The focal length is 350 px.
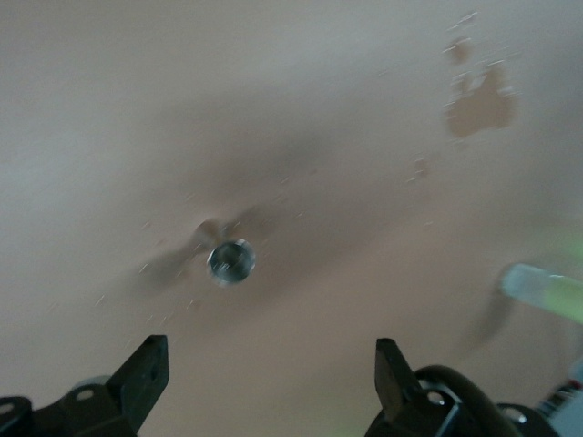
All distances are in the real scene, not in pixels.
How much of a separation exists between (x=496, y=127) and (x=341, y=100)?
1.058 ft

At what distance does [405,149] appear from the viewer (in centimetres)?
55.8

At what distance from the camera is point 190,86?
1.364 feet

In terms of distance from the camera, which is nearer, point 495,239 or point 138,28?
point 138,28

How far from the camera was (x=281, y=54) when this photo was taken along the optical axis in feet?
1.477

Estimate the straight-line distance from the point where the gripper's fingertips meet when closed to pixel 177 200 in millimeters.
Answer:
317

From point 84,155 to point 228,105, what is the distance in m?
0.174

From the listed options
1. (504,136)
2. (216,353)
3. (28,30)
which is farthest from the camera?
(504,136)

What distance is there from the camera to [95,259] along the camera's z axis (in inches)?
16.31

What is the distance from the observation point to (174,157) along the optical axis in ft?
1.396

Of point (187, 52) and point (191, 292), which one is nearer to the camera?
point (187, 52)

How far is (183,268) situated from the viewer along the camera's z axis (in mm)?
458

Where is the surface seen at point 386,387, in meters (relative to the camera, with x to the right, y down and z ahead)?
(0.036, 0.064, 0.135)

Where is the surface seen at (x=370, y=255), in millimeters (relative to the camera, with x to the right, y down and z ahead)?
(124, 53, 574)

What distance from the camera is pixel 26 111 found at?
360 millimetres

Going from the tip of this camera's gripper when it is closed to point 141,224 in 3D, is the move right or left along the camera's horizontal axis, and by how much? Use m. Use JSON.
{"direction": "left", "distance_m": 0.175}

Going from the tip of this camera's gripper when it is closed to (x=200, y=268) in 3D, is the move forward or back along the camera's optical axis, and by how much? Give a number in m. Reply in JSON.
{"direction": "forward", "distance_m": 0.303}

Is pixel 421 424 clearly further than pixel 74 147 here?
No

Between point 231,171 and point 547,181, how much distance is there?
65.2cm

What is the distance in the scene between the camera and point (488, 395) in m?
0.787

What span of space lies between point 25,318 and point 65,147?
20.0cm

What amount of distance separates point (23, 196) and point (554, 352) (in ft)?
3.611

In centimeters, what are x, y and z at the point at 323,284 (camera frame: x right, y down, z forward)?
(4.6, 9.6, 55.0)

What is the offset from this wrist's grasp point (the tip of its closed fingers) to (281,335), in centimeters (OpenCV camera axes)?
(-1.0, 11.0, 37.4)

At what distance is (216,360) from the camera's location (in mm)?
505

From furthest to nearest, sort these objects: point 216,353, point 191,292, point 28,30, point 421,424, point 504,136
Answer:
point 504,136, point 216,353, point 191,292, point 28,30, point 421,424

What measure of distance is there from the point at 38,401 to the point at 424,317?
598 millimetres
